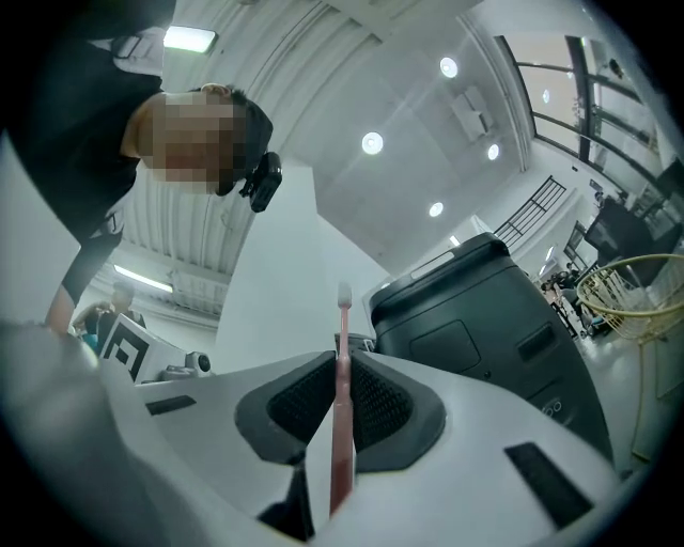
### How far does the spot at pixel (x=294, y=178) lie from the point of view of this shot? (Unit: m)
0.851

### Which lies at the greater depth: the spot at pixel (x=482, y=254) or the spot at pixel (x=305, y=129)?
spot at pixel (x=305, y=129)

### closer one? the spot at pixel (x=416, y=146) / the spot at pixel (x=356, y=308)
spot at pixel (x=356, y=308)

